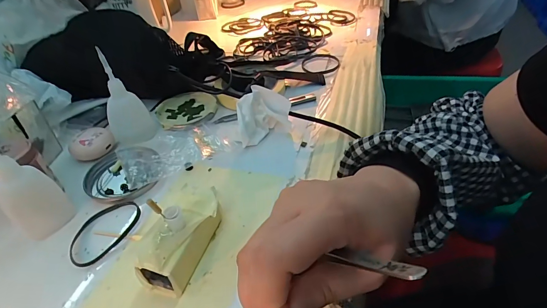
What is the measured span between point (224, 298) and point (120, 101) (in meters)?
0.248

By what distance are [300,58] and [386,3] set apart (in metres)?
0.346

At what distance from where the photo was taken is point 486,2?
0.926m

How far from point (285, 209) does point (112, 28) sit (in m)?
0.441

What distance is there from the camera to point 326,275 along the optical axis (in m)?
0.164

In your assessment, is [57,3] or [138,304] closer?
[138,304]

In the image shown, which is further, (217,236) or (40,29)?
(40,29)

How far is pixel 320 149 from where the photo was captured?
1.183 ft

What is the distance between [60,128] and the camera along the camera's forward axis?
42.9 cm

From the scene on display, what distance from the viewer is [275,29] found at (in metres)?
0.624

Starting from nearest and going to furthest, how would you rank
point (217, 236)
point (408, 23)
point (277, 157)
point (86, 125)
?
point (217, 236)
point (277, 157)
point (86, 125)
point (408, 23)

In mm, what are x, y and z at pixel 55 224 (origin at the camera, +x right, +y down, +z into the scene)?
(-204, 66, 304)

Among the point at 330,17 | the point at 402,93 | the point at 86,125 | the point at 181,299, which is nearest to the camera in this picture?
the point at 181,299

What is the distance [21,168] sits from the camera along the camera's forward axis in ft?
0.905

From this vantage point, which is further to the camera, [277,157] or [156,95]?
[156,95]

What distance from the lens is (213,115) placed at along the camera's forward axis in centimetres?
42.3

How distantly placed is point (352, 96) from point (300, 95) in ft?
0.227

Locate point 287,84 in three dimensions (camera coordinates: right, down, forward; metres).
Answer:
(0.021, -0.099, 0.464)

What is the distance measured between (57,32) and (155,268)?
15.76 inches

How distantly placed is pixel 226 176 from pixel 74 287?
6.36 inches

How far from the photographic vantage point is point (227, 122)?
41.7cm

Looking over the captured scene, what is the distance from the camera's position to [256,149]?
1.224 feet

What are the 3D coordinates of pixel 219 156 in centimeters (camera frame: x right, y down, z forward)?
(-6.0, 0.3, 36.1)
